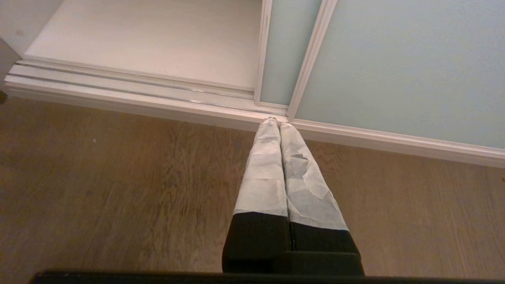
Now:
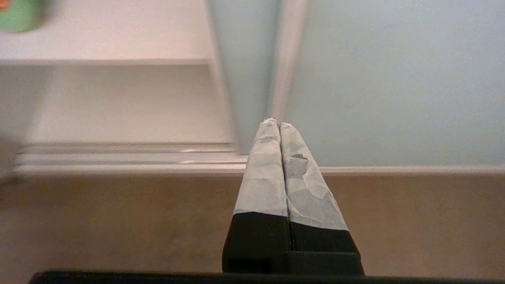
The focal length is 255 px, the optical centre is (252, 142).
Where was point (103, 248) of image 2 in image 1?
[81, 184]
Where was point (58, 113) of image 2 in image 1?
[65, 34]
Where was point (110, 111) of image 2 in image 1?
[122, 40]
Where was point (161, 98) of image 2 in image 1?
[180, 36]
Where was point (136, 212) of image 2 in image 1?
[129, 151]
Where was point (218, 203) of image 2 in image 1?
[227, 156]
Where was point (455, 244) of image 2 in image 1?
out of view
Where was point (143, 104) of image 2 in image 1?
[159, 39]
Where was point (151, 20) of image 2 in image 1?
out of view
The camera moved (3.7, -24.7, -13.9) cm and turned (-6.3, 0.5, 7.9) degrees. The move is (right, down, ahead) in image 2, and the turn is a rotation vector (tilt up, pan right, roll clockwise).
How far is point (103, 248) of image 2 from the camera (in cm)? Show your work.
Match in image 1: (81, 184)
Lens distortion: small
Corrected for the turn = (81, 184) rotated by (6.3, -0.5, -7.9) degrees = (86, 179)
Disparity in y = 179 − 248 = -69 px
Pixels from centre = 179 − 142 = 37 px
Depth = (focal length × move down − pixels from centre × move ahead) / disparity = (255 × (-24.7) − 37 × (-13.9)) / (-69) = (-6298.5 − (-514.3)) / (-69) = -5784.2 / (-69) = 83.8 cm
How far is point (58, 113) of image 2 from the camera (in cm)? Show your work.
Match in image 1: (65, 34)
Lens distortion: small
Corrected for the turn = (65, 34) rotated by (6.3, -0.5, -7.9) degrees = (36, 28)
Disparity in y = 28 − 113 = -85 px
Pixels from centre = 28 − 142 = -114 px
Depth = (focal length × move down − pixels from centre × move ahead) / disparity = (255 × (-24.7) − (-114) × (-13.9)) / (-85) = (-6298.5 − 1584.6) / (-85) = -7883.1 / (-85) = 92.7 cm
